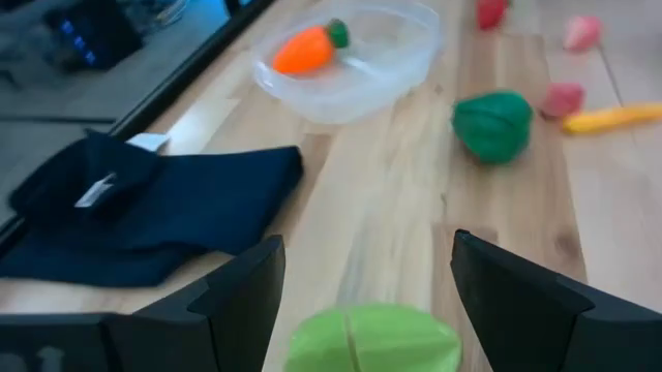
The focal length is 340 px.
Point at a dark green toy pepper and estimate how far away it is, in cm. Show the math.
Pixel: (492, 115)
Edge pixels: (492, 93), (492, 162)
Span in the image = 162 - 93 = 69 px
Physical span ~ 4.7 cm
Distance = focal length * physical span / span in the image = 340 * 4.7 / 69 = 23.2 cm
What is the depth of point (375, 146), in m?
0.277
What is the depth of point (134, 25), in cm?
319.6
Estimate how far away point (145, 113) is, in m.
0.370
